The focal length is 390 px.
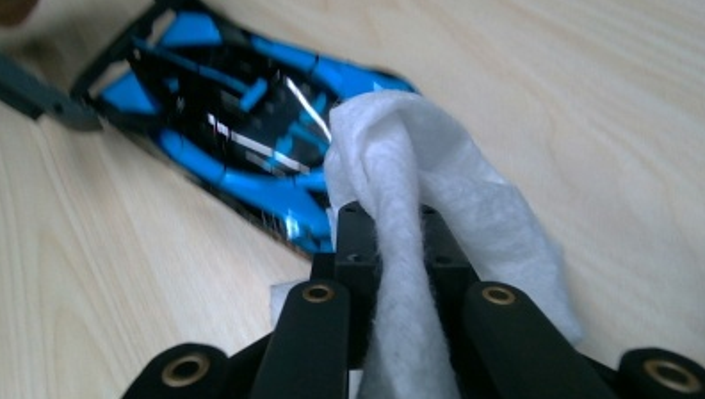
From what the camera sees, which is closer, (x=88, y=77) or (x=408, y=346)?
(x=408, y=346)

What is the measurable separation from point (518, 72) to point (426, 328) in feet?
0.385

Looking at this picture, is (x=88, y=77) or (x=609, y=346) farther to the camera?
(x=88, y=77)

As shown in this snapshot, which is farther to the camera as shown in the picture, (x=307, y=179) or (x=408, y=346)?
(x=307, y=179)

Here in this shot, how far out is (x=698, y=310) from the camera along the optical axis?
10.0cm

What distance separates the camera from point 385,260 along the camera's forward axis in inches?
3.16

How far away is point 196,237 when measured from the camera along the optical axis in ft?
0.482

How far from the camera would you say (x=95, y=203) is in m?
0.167

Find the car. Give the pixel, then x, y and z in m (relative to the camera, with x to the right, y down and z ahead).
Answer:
[237, 123], at (-0.040, -0.026, 0.134)

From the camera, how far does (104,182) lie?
0.172 m

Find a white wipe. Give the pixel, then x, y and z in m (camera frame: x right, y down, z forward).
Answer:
(403,252), at (0.010, 0.011, 0.080)

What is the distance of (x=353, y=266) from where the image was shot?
0.074 m

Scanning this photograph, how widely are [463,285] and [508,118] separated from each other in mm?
87

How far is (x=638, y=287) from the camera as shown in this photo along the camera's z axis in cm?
10.6

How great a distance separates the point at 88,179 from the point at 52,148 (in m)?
0.037

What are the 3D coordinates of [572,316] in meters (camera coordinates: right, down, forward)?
(0.058, 0.031, 0.103)

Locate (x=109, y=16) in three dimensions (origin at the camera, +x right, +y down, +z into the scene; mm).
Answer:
(-151, -114, 238)

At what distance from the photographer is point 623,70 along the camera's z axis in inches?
5.44

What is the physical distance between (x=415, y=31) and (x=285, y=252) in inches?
4.39
